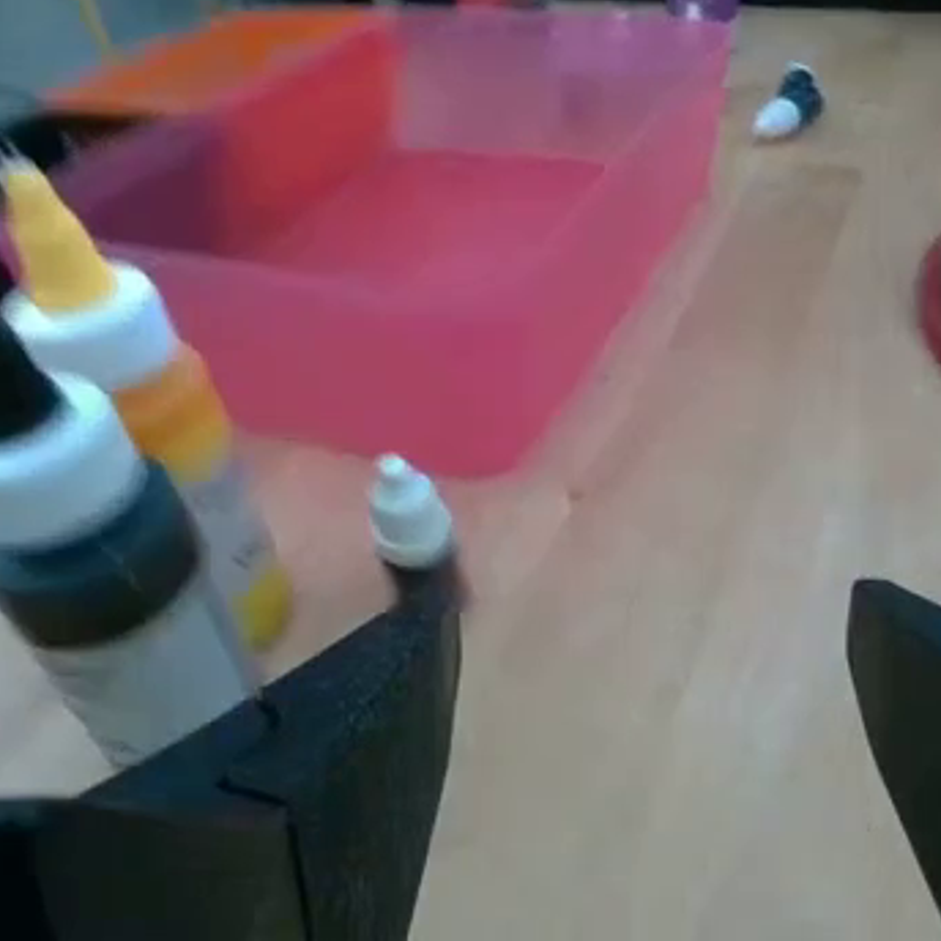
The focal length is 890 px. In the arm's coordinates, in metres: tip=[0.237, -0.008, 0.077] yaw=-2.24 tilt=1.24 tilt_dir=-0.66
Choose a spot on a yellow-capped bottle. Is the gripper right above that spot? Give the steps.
Yellow-capped bottle: pixel (88, 321)
Spot straight below the gripper: (633, 932)
Offset right in the image: about -0.101 m
Offset up in the image: about 0.072 m
Image right, in the arm's axes = (cos(yaw), sin(yaw)) = (cos(-2.24), sin(-2.24)) = (-0.620, -0.784)
Image up, in the arm's axes = (-sin(yaw), cos(yaw)) = (0.784, -0.620)
Move = offset right * image right + offset up * image up = -0.101 * (-0.620, -0.784) + 0.072 * (0.784, -0.620) = (0.119, 0.035) m
Goal = tip + move = (0.237, -0.008) + (0.119, 0.035) = (0.356, 0.027) m
Length of the move = sqrt(0.119^2 + 0.035^2) = 0.124 m
Lined up (within 0.02 m)? 0.124 >= 0.02, so no
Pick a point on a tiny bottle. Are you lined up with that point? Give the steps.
Tiny bottle: pixel (83, 553)
Spot straight below the gripper: (633, 932)
Offset right in the image: about -0.090 m
Offset up in the image: about 0.028 m
Image right, in the arm's axes = (cos(yaw), sin(yaw)) = (cos(-2.24), sin(-2.24)) = (-0.620, -0.784)
Image up, in the arm's axes = (-sin(yaw), cos(yaw)) = (0.784, -0.620)
Move = offset right * image right + offset up * image up = -0.090 * (-0.620, -0.784) + 0.028 * (0.784, -0.620) = (0.078, 0.053) m
Goal = tip + move = (0.237, -0.008) + (0.078, 0.053) = (0.315, 0.045) m
Length of the move = sqrt(0.078^2 + 0.053^2) = 0.094 m
Lined up (within 0.02 m)? 0.094 >= 0.02, so no
